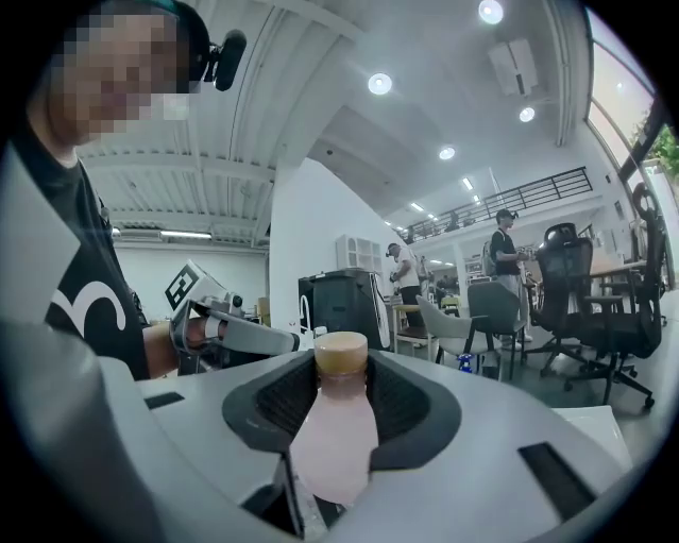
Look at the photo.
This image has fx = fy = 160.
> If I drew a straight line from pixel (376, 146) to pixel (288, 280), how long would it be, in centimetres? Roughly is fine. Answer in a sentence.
The real-world distance between pixel (376, 146) and pixel (288, 280) is approximately 533 cm.
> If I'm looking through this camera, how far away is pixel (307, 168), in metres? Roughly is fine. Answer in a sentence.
From the lens, pixel (307, 168) is about 2.89 m away.
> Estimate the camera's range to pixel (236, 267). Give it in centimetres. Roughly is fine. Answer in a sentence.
Seen from the camera, pixel (236, 267) lies at a depth of 385 cm.
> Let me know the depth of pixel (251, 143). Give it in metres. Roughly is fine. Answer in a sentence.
The z-distance from the camera to pixel (251, 143) is 1.50 m.
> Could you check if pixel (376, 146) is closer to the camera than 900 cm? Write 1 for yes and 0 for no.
1
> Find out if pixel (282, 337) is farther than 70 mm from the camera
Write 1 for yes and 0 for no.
1
